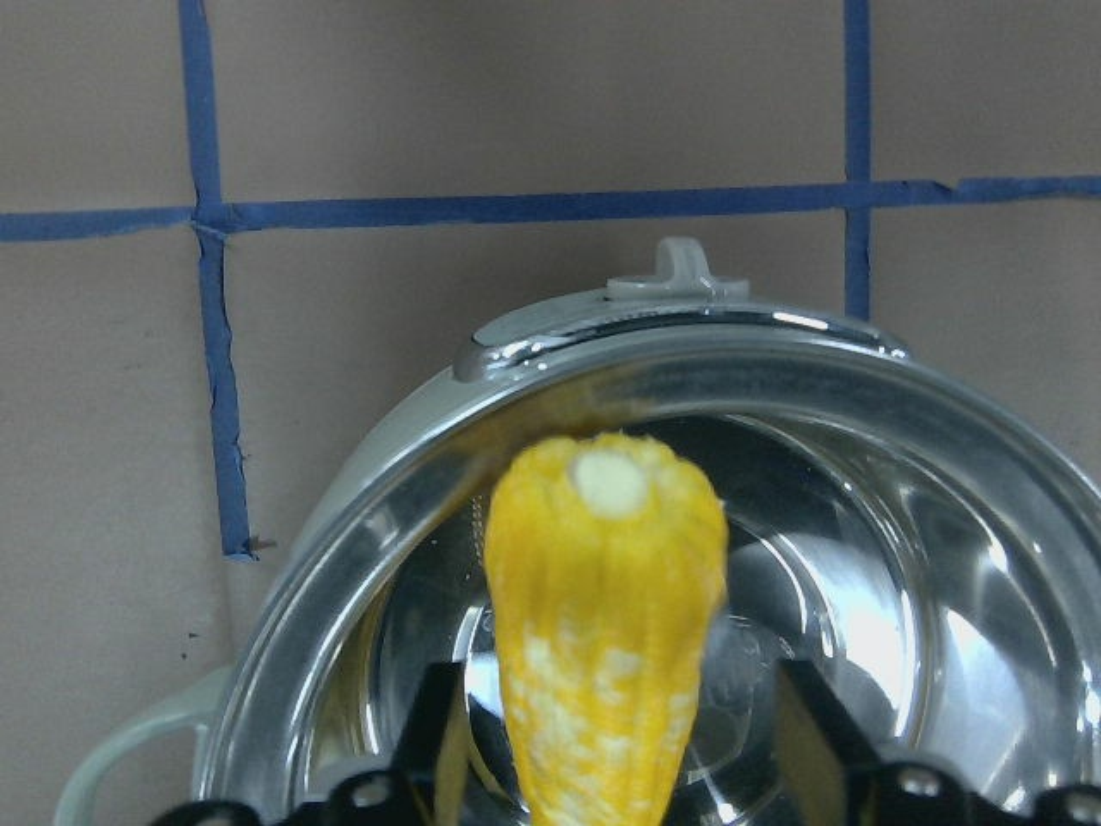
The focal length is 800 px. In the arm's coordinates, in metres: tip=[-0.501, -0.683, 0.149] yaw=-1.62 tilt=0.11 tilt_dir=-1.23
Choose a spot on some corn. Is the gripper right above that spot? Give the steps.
Corn: pixel (606, 529)
Spot straight below the gripper: (600, 662)
Offset right in the image ≈ 0.001 m
Offset up in the image ≈ 0.032 m
Image right, in the arm's axes = (cos(yaw), sin(yaw)) = (cos(-1.62), sin(-1.62)) = (-0.049, -0.999)
Image up, in the arm's axes = (-sin(yaw), cos(yaw)) = (0.999, -0.049)
Move = offset right × image right + offset up × image up = 0.001 × (-0.049, -0.999) + 0.032 × (0.999, -0.049) = (0.032, -0.003) m
Goal = tip + move = (-0.501, -0.683) + (0.032, -0.003) = (-0.469, -0.686) m
Length of the move = √(0.032² + (-0.003)²) = 0.032 m
Lined up (within 0.02 m)? 0.032 ≥ 0.02, so no
